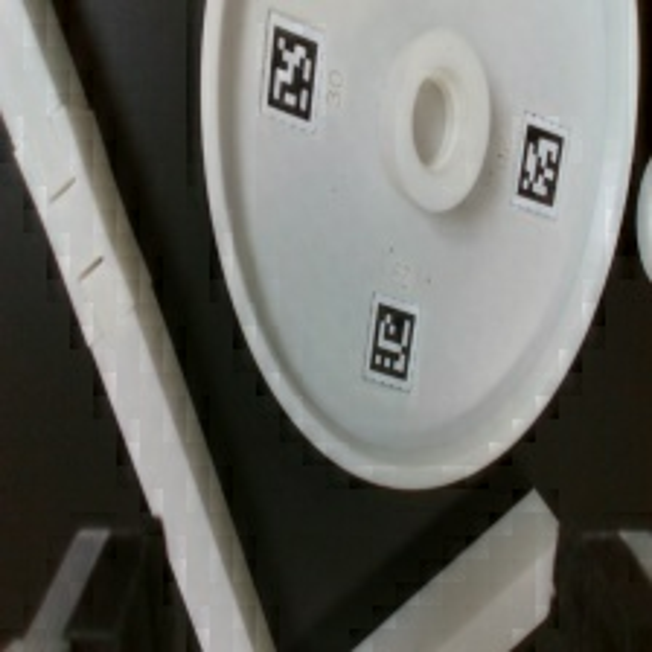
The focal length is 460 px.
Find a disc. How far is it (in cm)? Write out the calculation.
Pixel: (362, 298)
Edge pixels: (219, 244), (612, 244)
Size in pixels = 612 - 219 = 393 px
Actual size ≈ 18.5 cm
Distance from the camera = focal length * actual size / size in pixels = 460 * 18.5 / 393 = 21.7 cm
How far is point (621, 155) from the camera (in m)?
0.219
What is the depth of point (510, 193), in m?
0.228
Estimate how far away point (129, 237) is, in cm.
20.5
